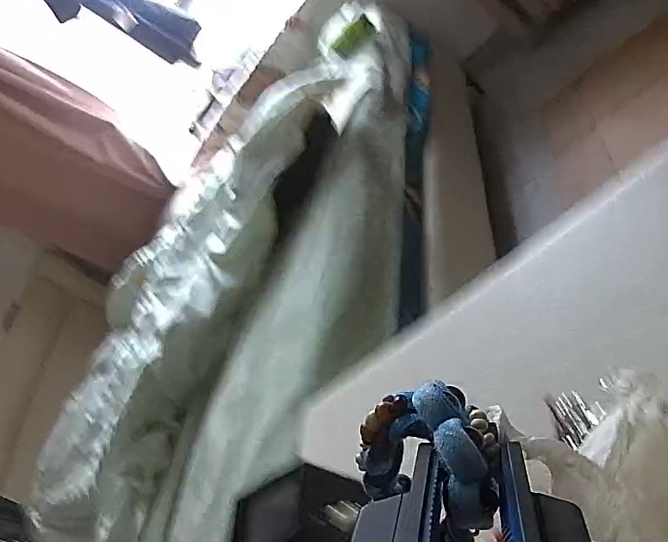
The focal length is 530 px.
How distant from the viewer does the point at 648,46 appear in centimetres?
99.8

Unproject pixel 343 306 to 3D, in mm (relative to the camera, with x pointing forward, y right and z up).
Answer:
(613, 11, -40)

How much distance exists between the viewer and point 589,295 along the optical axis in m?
0.252

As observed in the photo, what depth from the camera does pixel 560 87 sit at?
48.54 inches

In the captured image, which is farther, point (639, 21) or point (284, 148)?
point (639, 21)

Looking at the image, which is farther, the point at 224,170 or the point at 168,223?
the point at 168,223

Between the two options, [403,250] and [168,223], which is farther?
[168,223]

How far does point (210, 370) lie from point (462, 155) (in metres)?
0.691

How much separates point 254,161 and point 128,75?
6.060 feet

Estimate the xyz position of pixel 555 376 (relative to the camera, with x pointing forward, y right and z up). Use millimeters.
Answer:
(246, 111, -53)

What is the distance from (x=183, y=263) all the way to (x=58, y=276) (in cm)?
160.2

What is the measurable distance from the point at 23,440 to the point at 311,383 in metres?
2.143

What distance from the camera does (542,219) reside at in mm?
1047

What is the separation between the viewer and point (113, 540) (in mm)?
942

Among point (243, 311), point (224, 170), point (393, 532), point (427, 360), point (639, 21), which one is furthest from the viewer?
point (224, 170)

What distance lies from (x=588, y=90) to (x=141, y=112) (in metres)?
1.891

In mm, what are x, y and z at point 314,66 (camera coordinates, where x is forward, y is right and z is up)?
(1769, -97, 711)

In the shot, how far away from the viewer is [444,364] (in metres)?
0.335

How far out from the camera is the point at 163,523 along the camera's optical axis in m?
0.765

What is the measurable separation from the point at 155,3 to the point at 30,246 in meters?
1.377

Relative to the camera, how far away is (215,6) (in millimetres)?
2557

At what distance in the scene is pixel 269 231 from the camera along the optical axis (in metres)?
0.860

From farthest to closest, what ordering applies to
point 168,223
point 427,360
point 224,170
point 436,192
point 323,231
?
point 168,223
point 224,170
point 436,192
point 323,231
point 427,360
